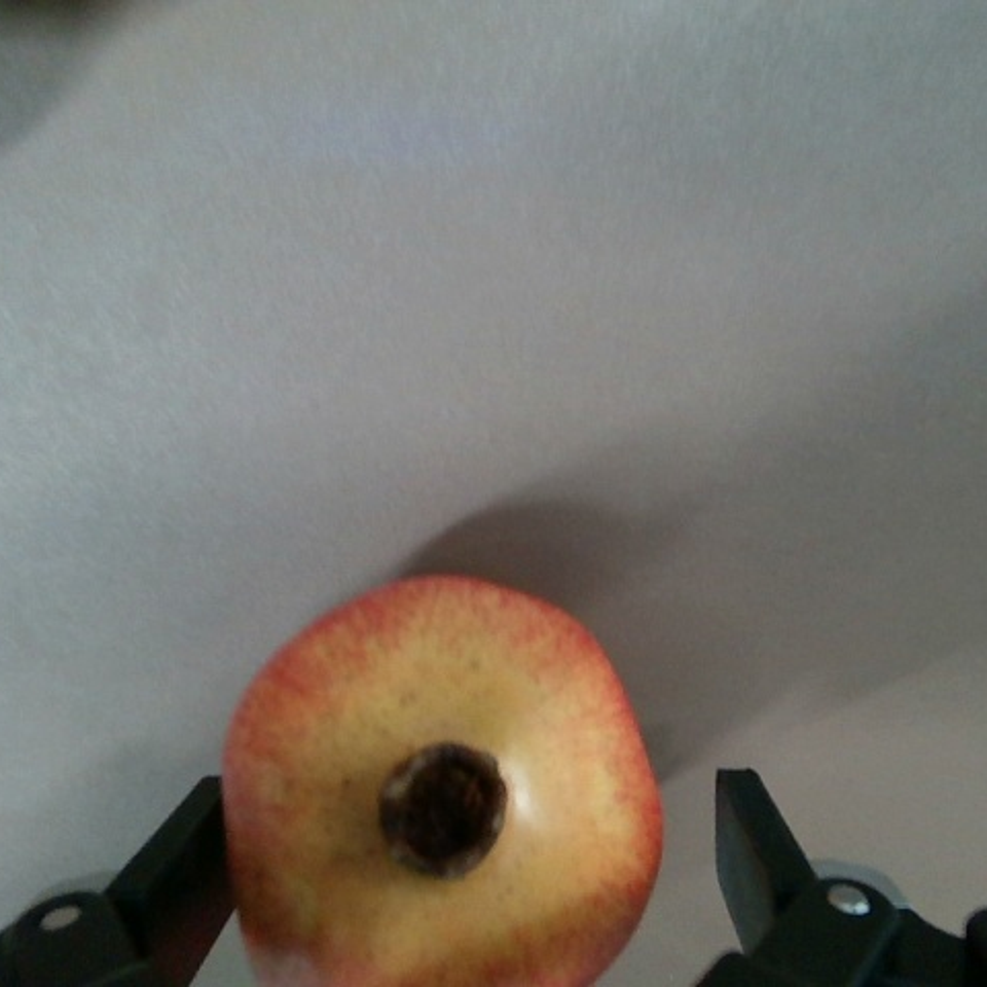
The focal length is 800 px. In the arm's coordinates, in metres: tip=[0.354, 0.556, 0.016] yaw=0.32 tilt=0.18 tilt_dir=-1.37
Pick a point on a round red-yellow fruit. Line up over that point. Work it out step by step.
Round red-yellow fruit: pixel (443, 802)
Spot straight below the gripper: (488, 743)
Error right in the image ≈ 0.000 m
Error up in the image ≈ 0.034 m (as if seen from straight overhead; perspective puts the point's pixel below the landing spot)
Image right, in the arm's axes = (cos(yaw), sin(yaw)) = (cos(0.32), sin(0.32)) = (0.949, 0.315)
Image up, in the arm's axes = (-sin(yaw), cos(yaw)) = (-0.315, 0.949)
Move = error right * image right + error up * image up = 0.000 * (0.949, 0.315) + 0.034 * (-0.315, 0.949) = (-0.011, 0.032) m
Target = tip + move = (0.354, 0.556) + (-0.011, 0.032) = (0.343, 0.588) m
Distance to move = sqrt((-0.011)^2 + 0.032^2) = 0.034 m
Already lined up (within 0.02 m)? 0.034 >= 0.02, so no
